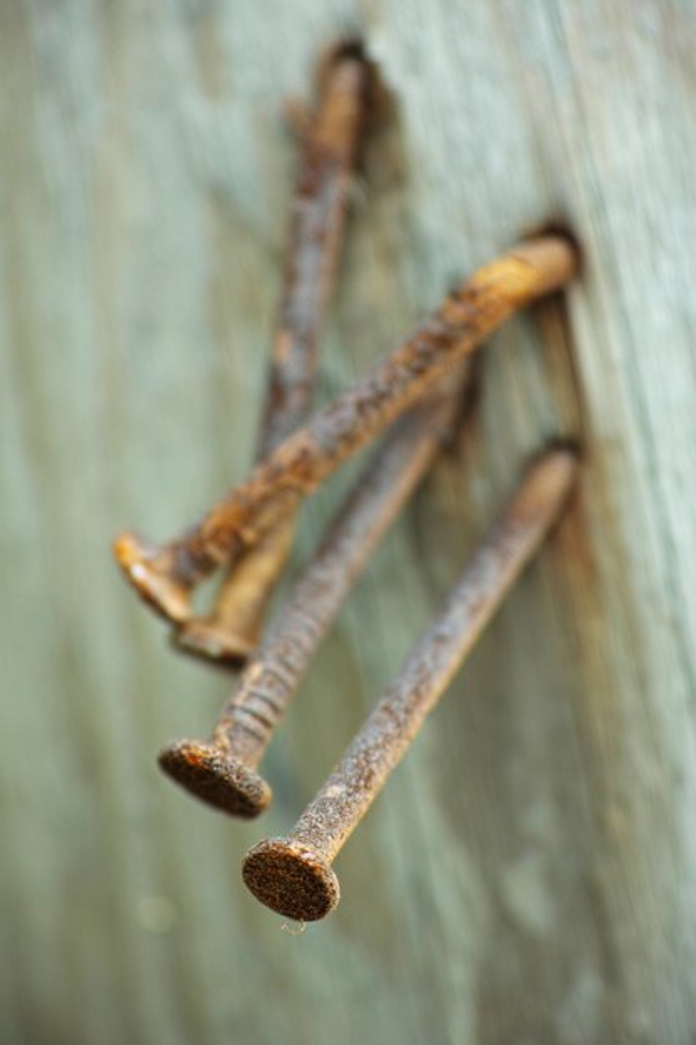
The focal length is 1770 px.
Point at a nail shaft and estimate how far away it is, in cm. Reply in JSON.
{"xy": [297, 334], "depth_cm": 14.8}
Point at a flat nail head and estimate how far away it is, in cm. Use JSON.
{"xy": [216, 778], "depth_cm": 12.0}
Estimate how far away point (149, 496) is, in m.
0.18
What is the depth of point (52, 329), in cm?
17.9
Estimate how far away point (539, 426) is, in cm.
15.0
